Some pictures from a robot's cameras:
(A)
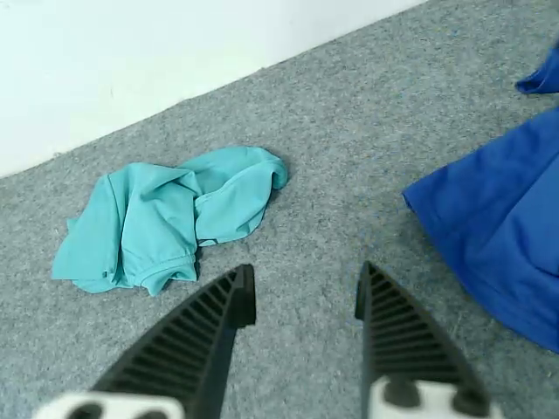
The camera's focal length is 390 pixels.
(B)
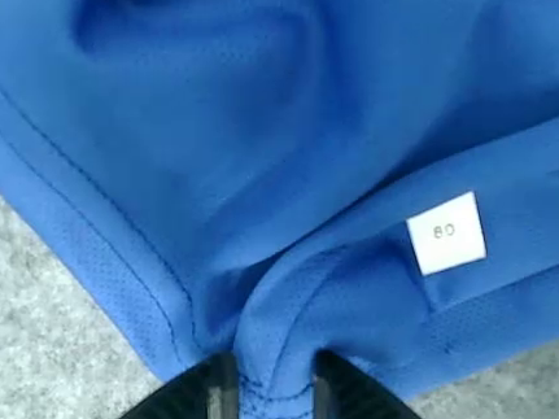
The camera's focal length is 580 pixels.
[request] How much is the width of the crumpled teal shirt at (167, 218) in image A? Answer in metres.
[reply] 0.113
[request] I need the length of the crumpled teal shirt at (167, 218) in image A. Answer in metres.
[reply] 0.216
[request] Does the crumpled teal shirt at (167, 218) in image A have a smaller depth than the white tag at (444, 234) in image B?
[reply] No
